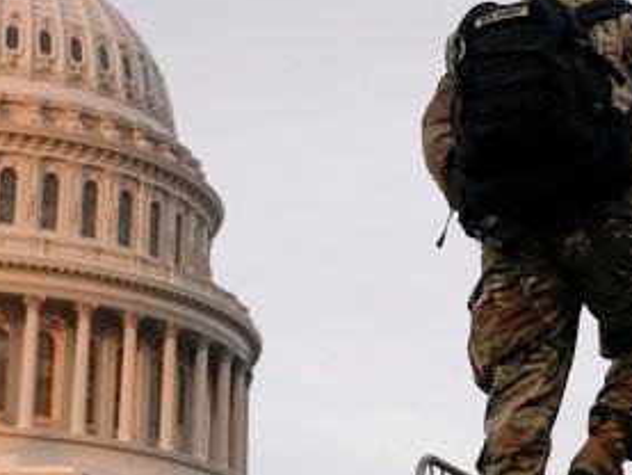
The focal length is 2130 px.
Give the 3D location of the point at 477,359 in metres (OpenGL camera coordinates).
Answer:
(0.59, -0.45, -7.74)

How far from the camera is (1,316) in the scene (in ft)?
256

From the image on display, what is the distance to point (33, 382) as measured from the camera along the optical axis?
7599 cm

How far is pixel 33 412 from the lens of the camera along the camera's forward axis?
75.3 metres

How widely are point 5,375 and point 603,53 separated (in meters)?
70.6

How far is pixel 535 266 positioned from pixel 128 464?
2709 inches

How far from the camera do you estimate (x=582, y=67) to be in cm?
741

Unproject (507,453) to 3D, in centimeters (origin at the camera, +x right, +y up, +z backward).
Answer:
(66, -75, -736)

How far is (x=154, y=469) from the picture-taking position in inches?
3012

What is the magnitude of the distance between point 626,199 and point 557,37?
0.70 meters

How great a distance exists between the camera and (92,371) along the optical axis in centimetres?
7813

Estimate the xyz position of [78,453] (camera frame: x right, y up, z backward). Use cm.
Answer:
(-831, -756, -7476)

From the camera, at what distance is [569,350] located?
25.2 feet

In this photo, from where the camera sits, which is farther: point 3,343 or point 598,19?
point 3,343

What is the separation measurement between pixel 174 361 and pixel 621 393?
7286 cm

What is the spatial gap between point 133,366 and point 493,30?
7174 centimetres

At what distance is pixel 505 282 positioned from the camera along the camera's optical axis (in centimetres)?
773

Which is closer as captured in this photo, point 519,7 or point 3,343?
point 519,7

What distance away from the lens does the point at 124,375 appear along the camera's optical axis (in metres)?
78.3

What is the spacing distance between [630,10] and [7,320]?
2807 inches
